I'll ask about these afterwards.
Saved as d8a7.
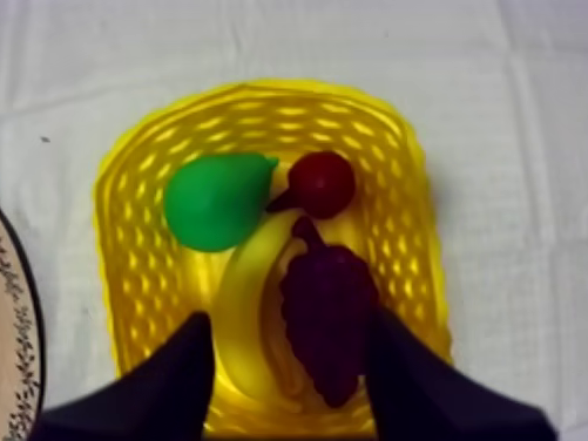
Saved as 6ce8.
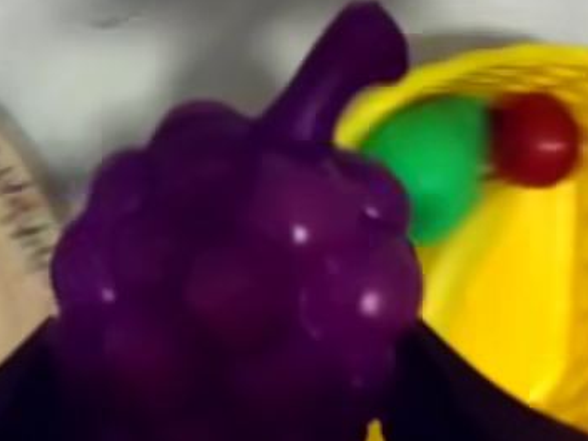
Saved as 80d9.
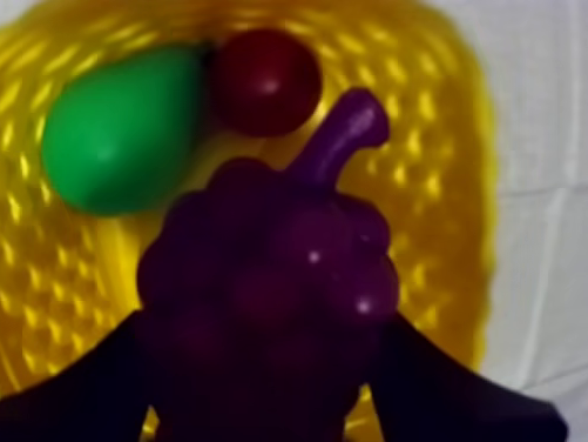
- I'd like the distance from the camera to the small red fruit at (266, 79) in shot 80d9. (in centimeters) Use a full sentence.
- The camera is separated from the small red fruit at (266, 79) in shot 80d9 by 17 centimeters.
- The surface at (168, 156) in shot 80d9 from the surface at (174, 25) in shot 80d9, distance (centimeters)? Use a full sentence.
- Measured point to point, the surface at (168, 156) in shot 80d9 and the surface at (174, 25) in shot 80d9 are 5 centimeters apart.
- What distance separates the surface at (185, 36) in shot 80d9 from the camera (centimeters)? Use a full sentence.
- The picture puts the surface at (185, 36) in shot 80d9 at a depth of 18 centimeters.
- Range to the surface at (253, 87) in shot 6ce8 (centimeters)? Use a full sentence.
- The z-distance from the camera to the surface at (253, 87) in shot 6ce8 is 33 centimeters.
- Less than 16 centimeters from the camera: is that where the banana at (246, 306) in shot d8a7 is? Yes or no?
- No
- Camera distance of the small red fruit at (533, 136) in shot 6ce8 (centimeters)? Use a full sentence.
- The small red fruit at (533, 136) in shot 6ce8 lies at roughly 29 centimeters from the camera.
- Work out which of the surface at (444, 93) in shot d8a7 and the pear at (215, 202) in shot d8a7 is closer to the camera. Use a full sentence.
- In the depth comparison of the surface at (444, 93) in shot d8a7 and the pear at (215, 202) in shot d8a7, the closer one is the pear at (215, 202) in shot d8a7.
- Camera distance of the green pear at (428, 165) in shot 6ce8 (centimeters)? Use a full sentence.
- From where the picture was taken, the green pear at (428, 165) in shot 6ce8 is about 27 centimeters away.
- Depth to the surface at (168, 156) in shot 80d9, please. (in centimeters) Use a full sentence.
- The surface at (168, 156) in shot 80d9 lies at roughly 17 centimeters from the camera.
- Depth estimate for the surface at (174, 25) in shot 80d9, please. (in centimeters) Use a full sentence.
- The surface at (174, 25) in shot 80d9 sits 17 centimeters from the camera.
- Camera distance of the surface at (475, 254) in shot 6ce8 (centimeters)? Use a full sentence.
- The surface at (475, 254) in shot 6ce8 sits 32 centimeters from the camera.
